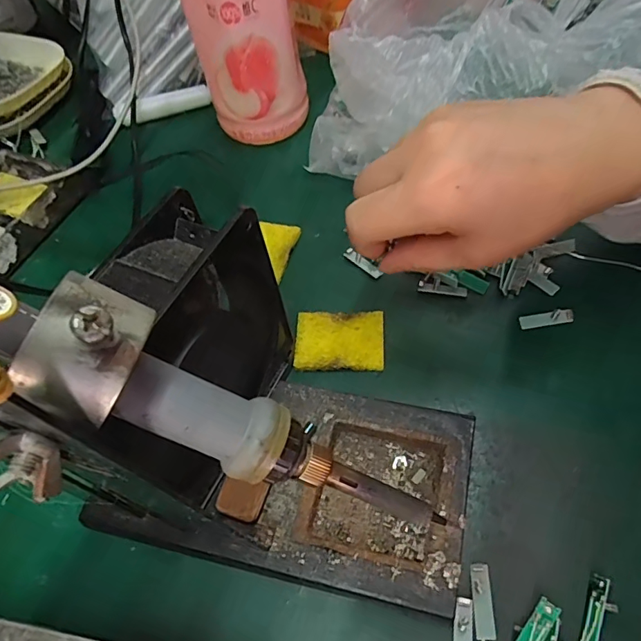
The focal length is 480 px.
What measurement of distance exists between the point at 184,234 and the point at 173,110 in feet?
0.97

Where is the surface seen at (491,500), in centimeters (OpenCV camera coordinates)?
(9.1, 9.5, 24.7)

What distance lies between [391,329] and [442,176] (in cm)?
13.3

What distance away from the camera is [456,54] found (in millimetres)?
289

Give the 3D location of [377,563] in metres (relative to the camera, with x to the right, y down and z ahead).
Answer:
(0.028, 0.120, 0.230)

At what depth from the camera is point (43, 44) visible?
20.12 inches

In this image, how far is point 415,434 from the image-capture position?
10.15 inches

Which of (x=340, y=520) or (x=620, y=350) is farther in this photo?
(x=620, y=350)

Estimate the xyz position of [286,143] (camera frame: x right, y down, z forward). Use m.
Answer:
(-0.029, -0.155, 0.433)

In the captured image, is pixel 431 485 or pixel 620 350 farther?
pixel 620 350

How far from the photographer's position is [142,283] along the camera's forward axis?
18.4 cm

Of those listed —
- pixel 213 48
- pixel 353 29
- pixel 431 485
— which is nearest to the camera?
pixel 431 485

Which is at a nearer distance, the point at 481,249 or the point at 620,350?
the point at 481,249

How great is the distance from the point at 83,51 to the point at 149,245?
0.39 metres

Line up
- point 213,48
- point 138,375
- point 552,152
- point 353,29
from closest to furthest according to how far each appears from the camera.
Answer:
point 138,375 → point 552,152 → point 353,29 → point 213,48

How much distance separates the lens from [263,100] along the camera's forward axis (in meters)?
0.40

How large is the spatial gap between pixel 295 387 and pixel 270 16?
0.870ft

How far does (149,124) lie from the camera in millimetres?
459

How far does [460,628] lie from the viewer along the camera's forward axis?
213mm

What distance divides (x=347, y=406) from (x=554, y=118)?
17.4 cm

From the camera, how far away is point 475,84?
276mm

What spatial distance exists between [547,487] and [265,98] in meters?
0.35

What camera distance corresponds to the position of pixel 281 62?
384 millimetres
